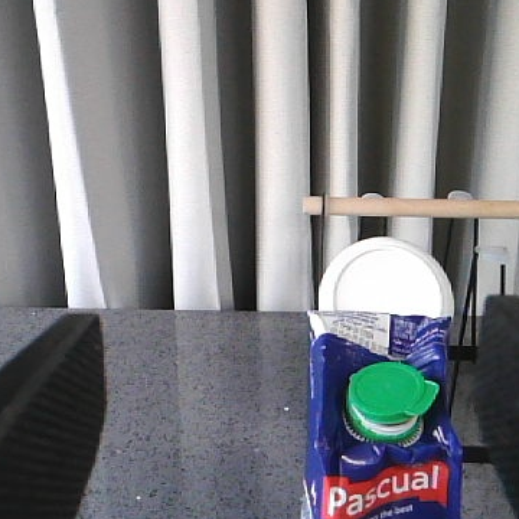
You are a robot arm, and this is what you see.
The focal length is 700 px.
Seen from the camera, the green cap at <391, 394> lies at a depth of 27.8 centimetres.
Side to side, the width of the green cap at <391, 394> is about 3.0 centimetres.
